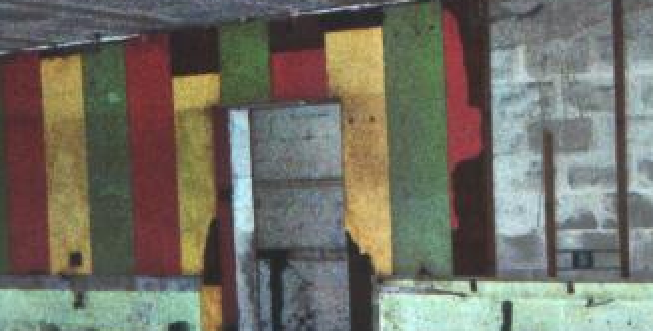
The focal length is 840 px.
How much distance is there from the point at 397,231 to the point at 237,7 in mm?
1535

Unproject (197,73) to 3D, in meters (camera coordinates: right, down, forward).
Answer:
(-0.80, -0.58, 5.43)

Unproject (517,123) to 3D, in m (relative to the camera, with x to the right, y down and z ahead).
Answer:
(1.01, -0.22, 4.36)

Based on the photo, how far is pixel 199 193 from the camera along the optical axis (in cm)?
547

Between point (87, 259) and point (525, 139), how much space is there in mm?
3178

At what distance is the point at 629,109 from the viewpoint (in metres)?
4.06

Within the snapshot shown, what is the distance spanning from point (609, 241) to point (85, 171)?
354 centimetres

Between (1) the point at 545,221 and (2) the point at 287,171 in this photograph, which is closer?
(1) the point at 545,221

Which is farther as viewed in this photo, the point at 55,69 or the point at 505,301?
the point at 55,69

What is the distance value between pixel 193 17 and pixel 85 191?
1.61 metres

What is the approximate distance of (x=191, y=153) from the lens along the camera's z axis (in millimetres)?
5484

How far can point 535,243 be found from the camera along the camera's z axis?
434cm

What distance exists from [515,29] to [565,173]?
31.6 inches

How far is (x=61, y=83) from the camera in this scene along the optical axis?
597 centimetres

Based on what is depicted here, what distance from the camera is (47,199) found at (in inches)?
240

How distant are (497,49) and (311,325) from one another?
9.05 feet

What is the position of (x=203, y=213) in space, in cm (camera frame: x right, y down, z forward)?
(-76, 30, 547)

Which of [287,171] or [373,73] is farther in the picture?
[287,171]

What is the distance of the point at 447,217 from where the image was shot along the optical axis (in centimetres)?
459

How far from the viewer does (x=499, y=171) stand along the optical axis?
4.43m

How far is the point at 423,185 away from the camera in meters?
4.65
